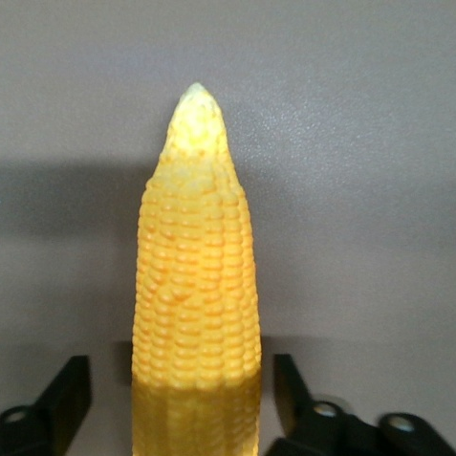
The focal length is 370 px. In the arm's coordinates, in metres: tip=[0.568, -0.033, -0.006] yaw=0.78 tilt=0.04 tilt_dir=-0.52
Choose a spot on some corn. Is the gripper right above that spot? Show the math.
Corn: at (197, 353)
Where the gripper would land: (182, 365)
Offset right in the picture ≈ 0.007 m
Offset up in the picture ≈ 0.027 m
Picture right, in the arm's axes = (cos(yaw), sin(yaw)) = (cos(0.78), sin(0.78)) = (0.711, 0.703)
Picture up, in the arm's axes = (-sin(yaw), cos(yaw)) = (-0.703, 0.711)
Move = offset right · picture right + offset up · picture up = 0.007 · (0.711, 0.703) + 0.027 · (-0.703, 0.711) = (-0.014, 0.024) m
Target = tip + move = (0.568, -0.033) + (-0.014, 0.024) = (0.554, -0.009) m
Distance to move = √((-0.014)² + 0.024²) = 0.028 m
Lined up (within 0.02 m)? 0.028 ≥ 0.02, so no
